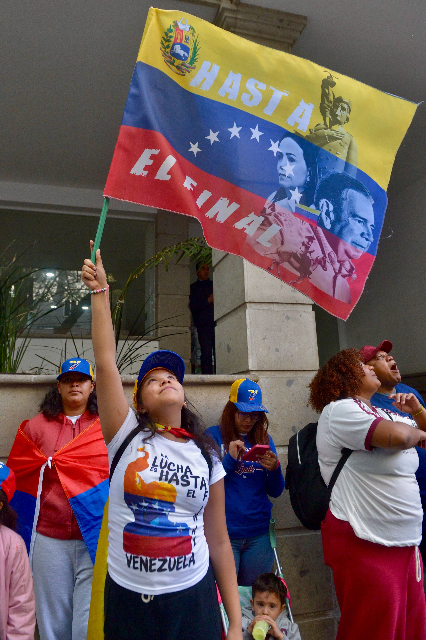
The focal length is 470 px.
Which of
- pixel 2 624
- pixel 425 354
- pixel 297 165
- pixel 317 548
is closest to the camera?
pixel 2 624

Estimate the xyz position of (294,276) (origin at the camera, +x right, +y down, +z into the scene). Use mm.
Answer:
(447, -239, 2564)

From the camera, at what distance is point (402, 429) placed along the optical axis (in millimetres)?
2293

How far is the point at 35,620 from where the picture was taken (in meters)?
2.30

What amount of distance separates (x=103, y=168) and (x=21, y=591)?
6.60 meters

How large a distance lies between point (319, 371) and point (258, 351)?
0.97m

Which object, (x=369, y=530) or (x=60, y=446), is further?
(x=60, y=446)

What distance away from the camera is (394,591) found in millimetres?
2326

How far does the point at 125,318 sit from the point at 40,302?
351 cm

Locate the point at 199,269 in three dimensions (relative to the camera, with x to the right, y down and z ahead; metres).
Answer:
(-0.18, -0.70, 6.48)

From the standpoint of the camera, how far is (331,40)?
5.11 meters

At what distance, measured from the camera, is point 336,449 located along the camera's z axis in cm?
262

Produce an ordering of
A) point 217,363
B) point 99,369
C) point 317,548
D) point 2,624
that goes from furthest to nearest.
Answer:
point 217,363 → point 317,548 → point 2,624 → point 99,369

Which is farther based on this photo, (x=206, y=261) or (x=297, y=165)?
(x=206, y=261)

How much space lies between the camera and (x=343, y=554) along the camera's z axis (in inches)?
98.2

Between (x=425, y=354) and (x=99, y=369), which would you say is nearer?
(x=99, y=369)

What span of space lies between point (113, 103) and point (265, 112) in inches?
168

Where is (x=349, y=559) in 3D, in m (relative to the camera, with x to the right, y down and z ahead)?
(0.72, 1.26, 2.46)

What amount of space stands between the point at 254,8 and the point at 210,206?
126 inches

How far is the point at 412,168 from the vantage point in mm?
7344

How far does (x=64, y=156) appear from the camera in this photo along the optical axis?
7.22m

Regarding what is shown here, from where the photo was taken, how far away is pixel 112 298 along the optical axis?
8539 millimetres

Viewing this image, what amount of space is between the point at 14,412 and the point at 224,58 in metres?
2.64
